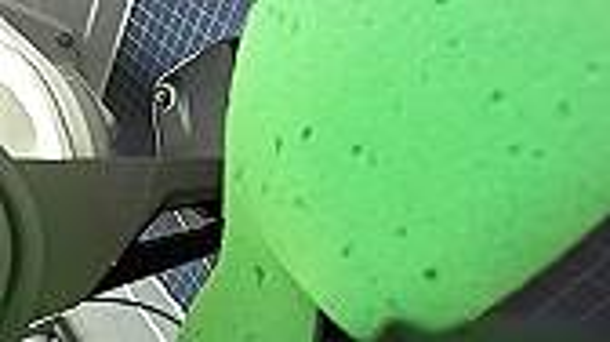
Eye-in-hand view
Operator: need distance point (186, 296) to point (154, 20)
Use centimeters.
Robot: About 92.5 centimeters.
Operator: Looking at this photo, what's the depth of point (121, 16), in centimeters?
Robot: About 109.4 centimeters.
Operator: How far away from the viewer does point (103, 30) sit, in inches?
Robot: About 42.5 inches.
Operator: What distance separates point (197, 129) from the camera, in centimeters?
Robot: About 59.8 centimeters.
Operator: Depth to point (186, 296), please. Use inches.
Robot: About 41.7 inches.
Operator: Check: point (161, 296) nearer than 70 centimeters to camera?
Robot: No.
